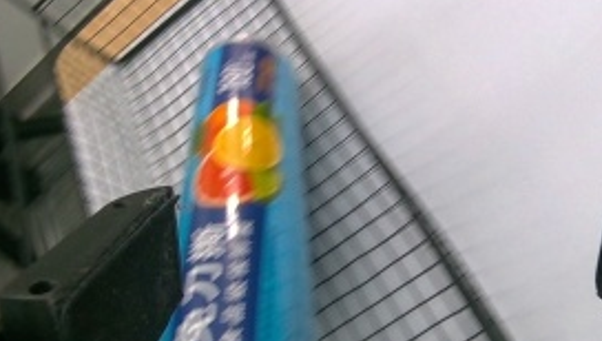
For the spot at pixel (9, 224) and the spot at pixel (76, 96), how much farther from the camera is the first? Answer in a sentence. The front-to-back separation from the spot at pixel (76, 96) back to the spot at pixel (9, 224) is 765 mm.
More than 230 mm between the camera and the spot at pixel (127, 71)? Write 1 for yes and 0 for no. 1
What's the distance to the long blue box at (240, 246) from the camera position? Answer in a sentence. If it isn't there, say "n/a". The camera is separated from the long blue box at (240, 246) by 183 mm.
